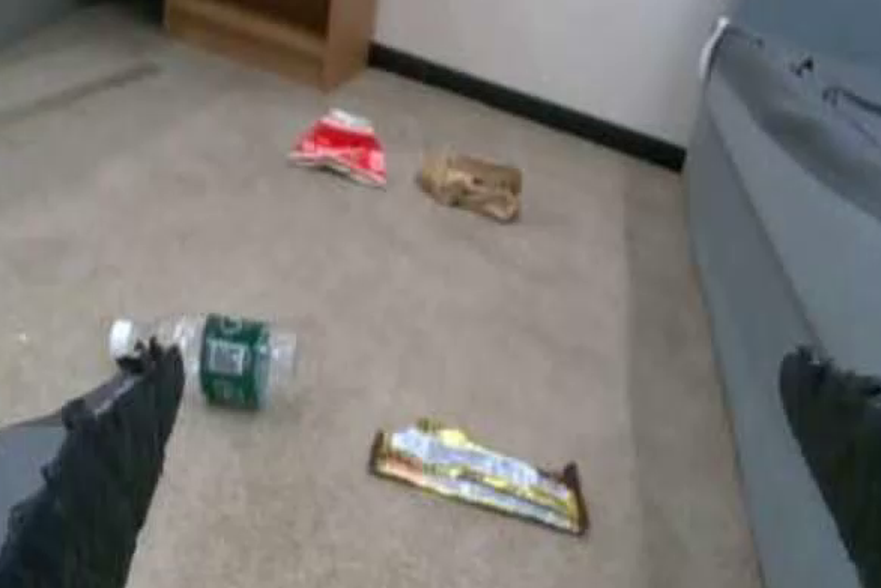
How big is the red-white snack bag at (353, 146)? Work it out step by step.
True size ~ 14.1 cm
Endpoints: (306, 133), (385, 156)
Apparent size = sqrt((385 - 306)**2 + (156 - 133)**2) = 82 px
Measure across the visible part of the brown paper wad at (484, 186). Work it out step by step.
True size ~ 17.8 cm
Endpoints: (421, 167), (520, 198)
Apparent size = sqrt((520 - 421)**2 + (198 - 167)**2) = 104 px
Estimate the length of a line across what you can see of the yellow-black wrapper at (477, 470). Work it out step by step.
True size ~ 21.1 cm
Endpoints: (375, 440), (584, 503)
Apparent size = sqrt((584 - 375)**2 + (503 - 440)**2) = 218 px
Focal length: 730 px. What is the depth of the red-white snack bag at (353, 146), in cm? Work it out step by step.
Distance = focal length * true size / apparent size = 730 * 14.1 / 82 = 125.5 cm
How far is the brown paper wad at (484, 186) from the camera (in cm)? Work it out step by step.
Distance = focal length * true size / apparent size = 730 * 17.8 / 104 = 124.9 cm
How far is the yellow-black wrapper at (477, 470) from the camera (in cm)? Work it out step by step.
Distance = focal length * true size / apparent size = 730 * 21.1 / 218 = 70.7 cm
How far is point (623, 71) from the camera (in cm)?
177.6
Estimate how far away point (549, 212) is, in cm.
135.5
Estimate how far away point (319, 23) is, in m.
1.801
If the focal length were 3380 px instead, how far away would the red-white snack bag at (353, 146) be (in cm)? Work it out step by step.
Distance = focal length * true size / apparent size = 3380 * 14.1 / 82 = 581.2 cm
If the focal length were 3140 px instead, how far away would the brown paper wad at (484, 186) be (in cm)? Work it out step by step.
Distance = focal length * true size / apparent size = 3140 * 17.8 / 104 = 537.4 cm
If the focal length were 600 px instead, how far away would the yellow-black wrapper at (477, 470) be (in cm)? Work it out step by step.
Distance = focal length * true size / apparent size = 600 * 21.1 / 218 = 58.1 cm
